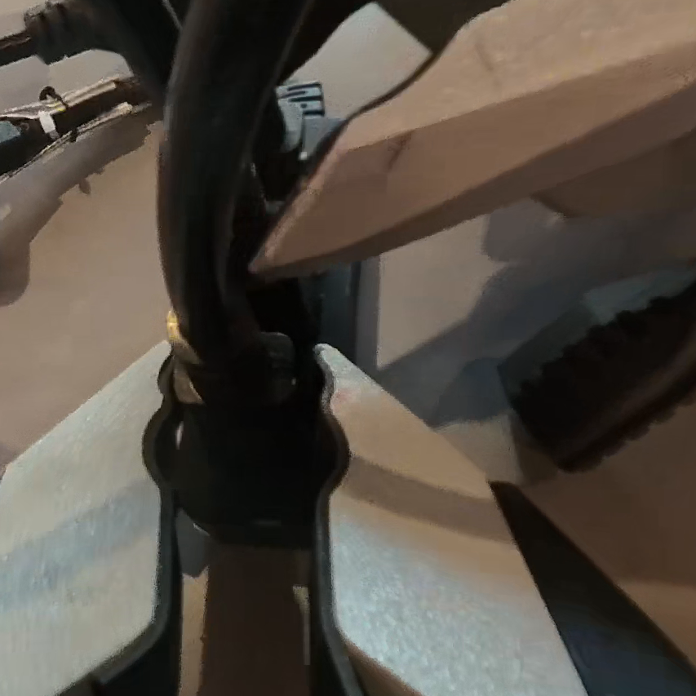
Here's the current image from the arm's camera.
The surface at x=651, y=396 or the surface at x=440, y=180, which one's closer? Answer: the surface at x=440, y=180
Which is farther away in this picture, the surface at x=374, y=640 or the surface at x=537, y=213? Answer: the surface at x=537, y=213
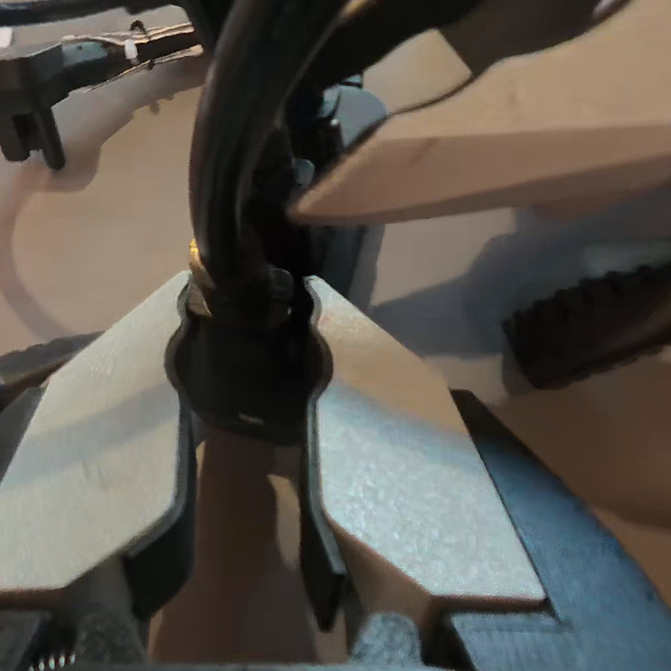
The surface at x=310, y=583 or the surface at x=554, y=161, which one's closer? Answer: the surface at x=554, y=161
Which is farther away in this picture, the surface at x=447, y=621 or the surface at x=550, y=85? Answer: the surface at x=550, y=85
